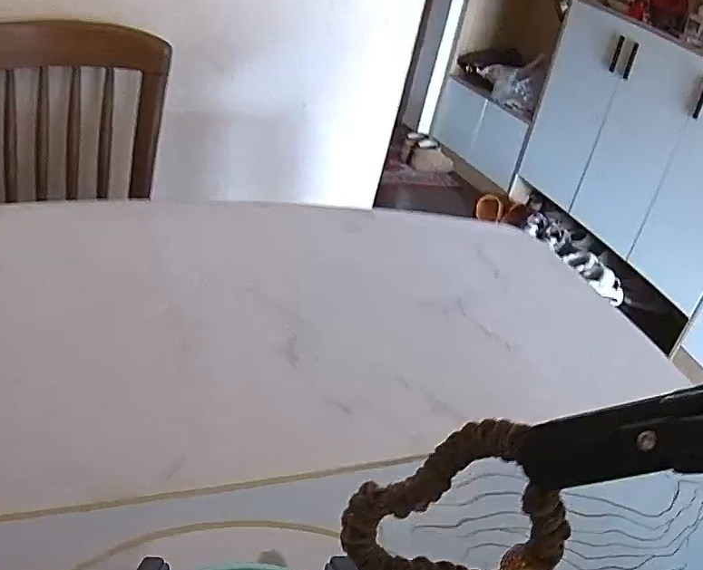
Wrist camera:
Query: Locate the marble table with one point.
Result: (x=163, y=334)
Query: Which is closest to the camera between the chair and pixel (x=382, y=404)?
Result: Pixel (x=382, y=404)
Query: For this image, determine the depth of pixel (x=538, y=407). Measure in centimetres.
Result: Roughly 43.4 cm
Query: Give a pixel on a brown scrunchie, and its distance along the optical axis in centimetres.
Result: (x=454, y=525), 32.8 cm
